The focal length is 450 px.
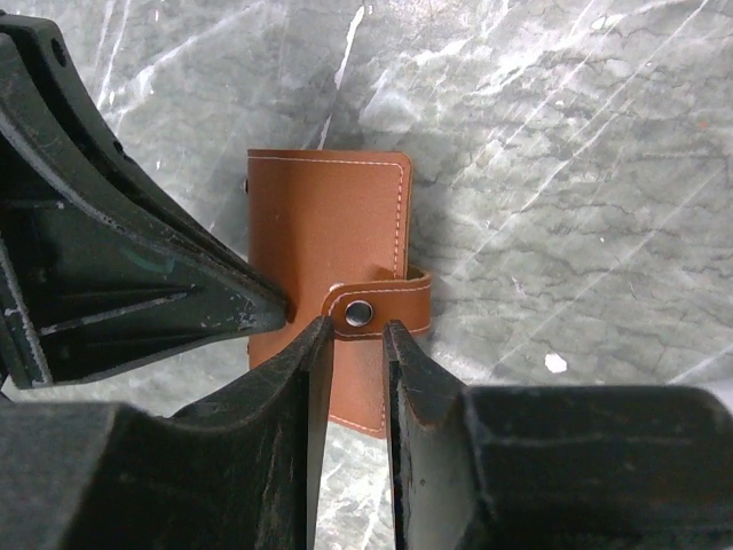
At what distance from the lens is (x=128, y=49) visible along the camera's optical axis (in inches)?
8.98

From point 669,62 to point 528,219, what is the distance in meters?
0.06

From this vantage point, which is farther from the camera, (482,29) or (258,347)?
(258,347)

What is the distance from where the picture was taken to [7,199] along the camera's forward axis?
0.11m

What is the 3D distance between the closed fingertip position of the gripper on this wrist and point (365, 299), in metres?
0.009

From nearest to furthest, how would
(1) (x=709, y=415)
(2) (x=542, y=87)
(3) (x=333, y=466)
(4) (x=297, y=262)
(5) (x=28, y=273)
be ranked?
(1) (x=709, y=415) → (5) (x=28, y=273) → (2) (x=542, y=87) → (4) (x=297, y=262) → (3) (x=333, y=466)

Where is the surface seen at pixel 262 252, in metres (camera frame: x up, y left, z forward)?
(0.008, 0.046, 0.184)

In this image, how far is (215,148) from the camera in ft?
0.70

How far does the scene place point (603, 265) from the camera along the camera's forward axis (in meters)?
0.15

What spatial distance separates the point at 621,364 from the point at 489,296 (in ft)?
0.16

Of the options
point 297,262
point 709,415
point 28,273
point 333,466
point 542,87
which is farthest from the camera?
point 333,466

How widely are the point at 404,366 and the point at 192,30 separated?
194mm

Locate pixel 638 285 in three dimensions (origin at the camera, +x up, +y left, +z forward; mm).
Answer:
(-4, -84, 142)

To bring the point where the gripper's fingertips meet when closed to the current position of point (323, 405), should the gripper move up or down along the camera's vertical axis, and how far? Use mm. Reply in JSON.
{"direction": "down", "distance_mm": 24}

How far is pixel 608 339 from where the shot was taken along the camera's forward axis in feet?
0.49

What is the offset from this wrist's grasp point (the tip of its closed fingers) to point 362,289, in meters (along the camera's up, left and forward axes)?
(0.011, 0.001, 0.004)

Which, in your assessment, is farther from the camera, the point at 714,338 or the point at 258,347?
the point at 258,347

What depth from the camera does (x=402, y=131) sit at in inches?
6.68

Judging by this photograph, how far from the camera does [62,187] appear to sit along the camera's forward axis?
0.11 metres

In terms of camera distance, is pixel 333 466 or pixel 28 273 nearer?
pixel 28 273

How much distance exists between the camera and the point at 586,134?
14.2 cm

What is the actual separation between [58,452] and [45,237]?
0.388 feet

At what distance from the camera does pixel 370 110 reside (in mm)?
174

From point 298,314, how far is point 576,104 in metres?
0.12

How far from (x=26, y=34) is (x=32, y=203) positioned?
1.76 inches

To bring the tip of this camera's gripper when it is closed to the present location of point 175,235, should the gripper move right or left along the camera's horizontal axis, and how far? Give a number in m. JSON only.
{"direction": "left", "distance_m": 0.061}

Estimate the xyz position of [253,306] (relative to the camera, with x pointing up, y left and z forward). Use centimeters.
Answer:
(-1.3, 4.5, 16.6)
